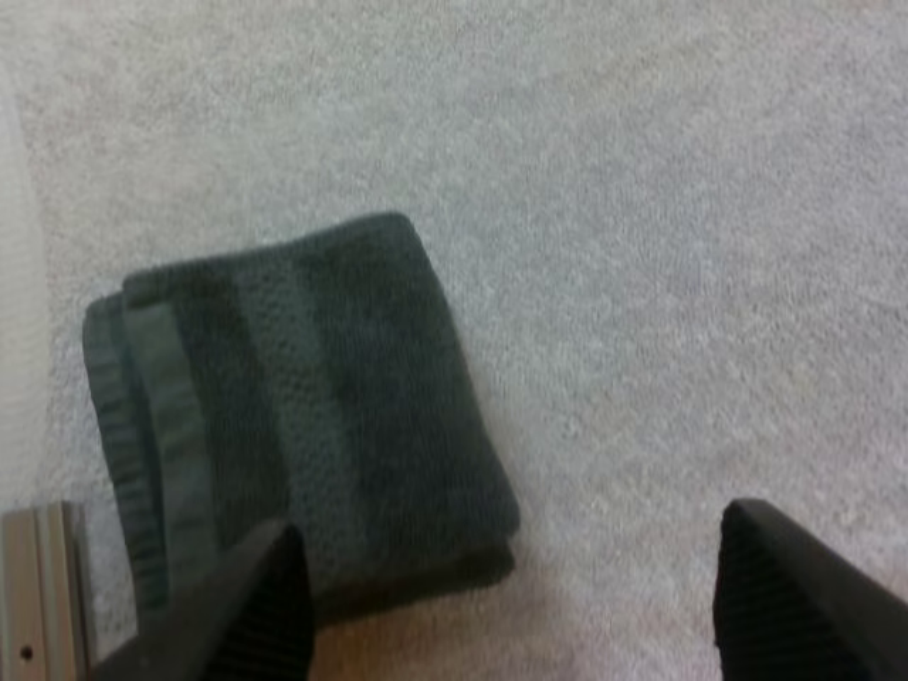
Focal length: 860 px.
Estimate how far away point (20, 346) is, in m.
0.389
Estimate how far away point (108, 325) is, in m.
0.350
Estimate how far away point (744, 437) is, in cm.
34.5
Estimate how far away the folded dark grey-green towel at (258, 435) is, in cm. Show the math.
Physical size: about 14.6 cm
Edge pixels: (108, 467), (474, 389)
Size in the image = sqrt((474 - 108)^2 + (467 - 389)^2) = 374 px
Depth = focal length * physical size / size in the image = 860 * 14.6 / 374 = 33.6 cm
